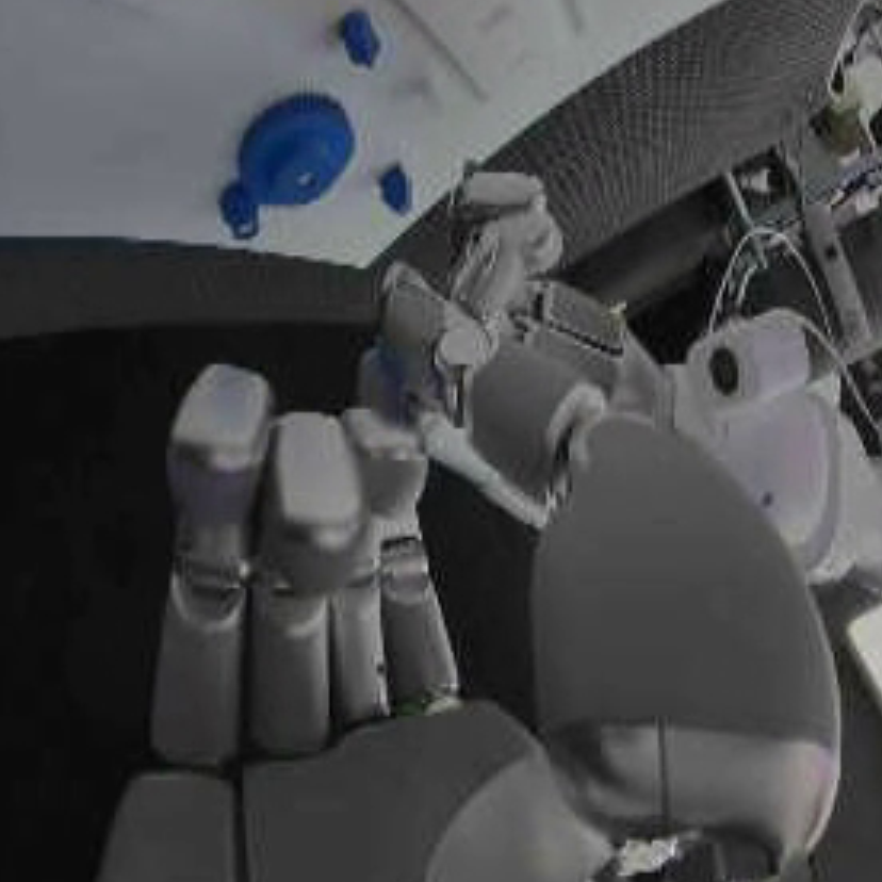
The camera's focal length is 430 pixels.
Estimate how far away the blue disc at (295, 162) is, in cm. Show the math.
Actual size ≈ 4.7 cm
Endpoints: (295, 97), (295, 206)
Size in pixels = 206 − 97 = 109 px
Distance = focal length × actual size ÷ size in pixels = 430 × 4.7 ÷ 109 = 18.5 cm
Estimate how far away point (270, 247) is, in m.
0.27
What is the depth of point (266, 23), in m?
0.13
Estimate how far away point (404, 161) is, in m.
0.26
